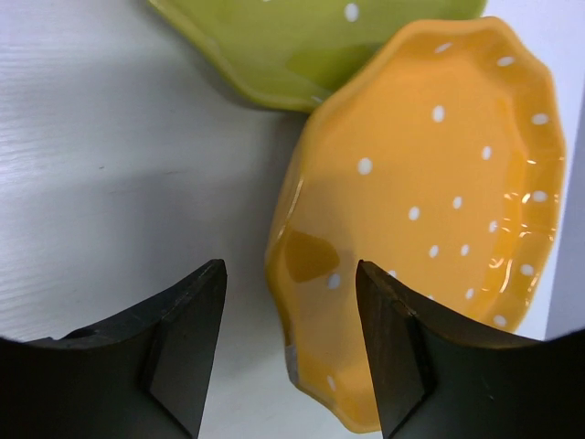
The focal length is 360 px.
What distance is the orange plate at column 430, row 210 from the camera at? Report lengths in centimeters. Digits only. 18.4
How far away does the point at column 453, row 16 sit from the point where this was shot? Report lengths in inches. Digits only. 7.2
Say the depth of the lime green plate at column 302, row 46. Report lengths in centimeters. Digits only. 15.0
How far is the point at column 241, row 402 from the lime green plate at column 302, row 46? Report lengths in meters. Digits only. 0.175
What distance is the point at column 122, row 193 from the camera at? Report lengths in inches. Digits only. 5.3
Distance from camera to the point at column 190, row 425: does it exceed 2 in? Yes.
